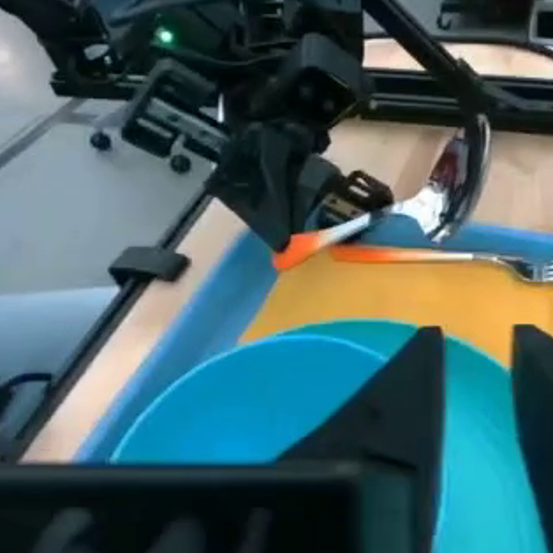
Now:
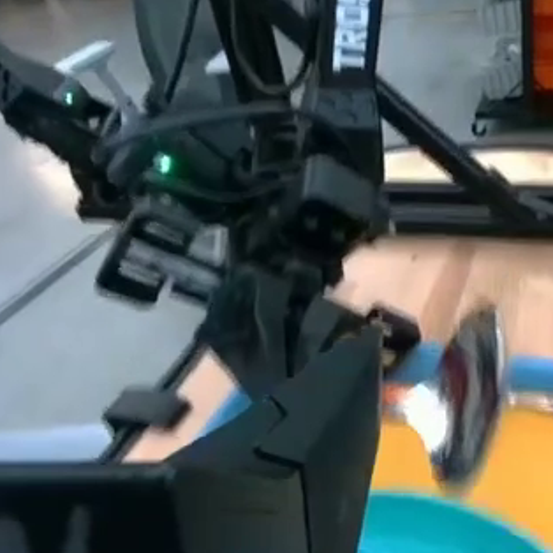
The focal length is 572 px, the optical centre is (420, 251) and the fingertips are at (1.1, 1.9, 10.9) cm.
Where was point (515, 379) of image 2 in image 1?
[471, 242]
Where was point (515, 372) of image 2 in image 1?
[471, 236]
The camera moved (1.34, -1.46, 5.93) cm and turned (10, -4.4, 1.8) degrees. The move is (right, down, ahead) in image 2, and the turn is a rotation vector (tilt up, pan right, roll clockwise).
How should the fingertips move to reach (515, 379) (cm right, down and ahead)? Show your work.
Same point in image 1: (471, 242)
Lens distortion: small
With the camera's turn undone = (471, 242) rotated by (-10, 4.4, -1.8) degrees = (518, 341)
Parallax in y = 341 − 379 = -38 px
Pixels from centre = 341 − 251 = 90 px
Depth = (focal length × move down − pixels from centre × move ahead) ÷ parallax = (572 × (-1.46) − 90 × 5.93) ÷ (-38) = (-835.12 − 533.7) ÷ (-38) = -1368.82 ÷ (-38) = 36.0 cm
Right of the camera = (x − centre x) × depth ÷ focal length = (515 − 420) × 36.0 ÷ 572 = 6.0 cm
Down from the camera = (y − centre y) × depth ÷ focal length = (379 − 251) × 36.0 ÷ 572 = 8.1 cm
From the fingertips = (right, down, depth) − fingertips = (6.0, 8.1, 36.0) − (1.1, 1.9, 10.9) = (4.9, 6.2, 25.1) cm
Between the fingers? no
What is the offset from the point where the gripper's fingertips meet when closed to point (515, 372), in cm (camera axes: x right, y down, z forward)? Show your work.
Same point in image 1: (471, 236)
Lens distortion: small
With the camera's turn undone = (471, 236) rotated by (-10, 4.4, -1.8) degrees = (518, 335)
Parallax in y = 335 − 372 = -37 px
Pixels from centre = 335 − 251 = 84 px
Depth = (focal length × move down − pixels from centre × move ahead) ÷ parallax = (572 × (-1.46) − 84 × 5.93) ÷ (-37) = (-835.12 − 498.12) ÷ (-37) = -1333.24 ÷ (-37) = 36.0 cm
Right of the camera = (x − centre x) × depth ÷ focal length = (515 − 420) × 36.0 ÷ 572 = 6.0 cm
Down from the camera = (y − centre y) × depth ÷ focal length = (372 − 251) × 36.0 ÷ 572 = 7.6 cm
From the fingertips = (right, down, depth) − fingertips = (6.0, 7.6, 36.0) − (1.1, 1.9, 10.9) = (4.9, 5.7, 25.1) cm
Between the fingers? no
